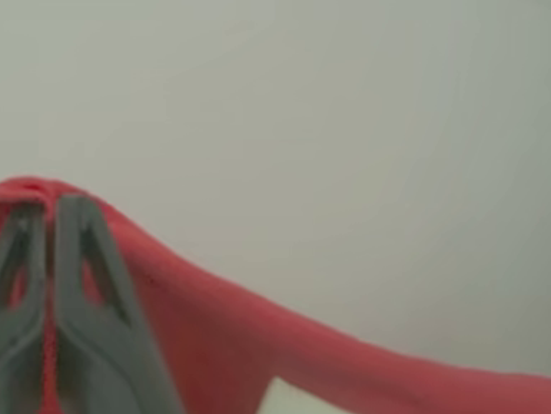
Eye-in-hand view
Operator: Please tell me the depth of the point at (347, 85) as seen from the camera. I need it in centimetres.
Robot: 46.2 cm
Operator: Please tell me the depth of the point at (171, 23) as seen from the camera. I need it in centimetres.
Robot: 36.2 cm
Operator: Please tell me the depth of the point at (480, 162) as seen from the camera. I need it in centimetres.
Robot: 54.2 cm
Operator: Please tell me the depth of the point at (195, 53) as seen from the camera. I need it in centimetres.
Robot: 38.3 cm
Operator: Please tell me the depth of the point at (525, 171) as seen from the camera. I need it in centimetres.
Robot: 56.5 cm
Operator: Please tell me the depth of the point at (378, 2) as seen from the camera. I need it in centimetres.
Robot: 45.3 cm
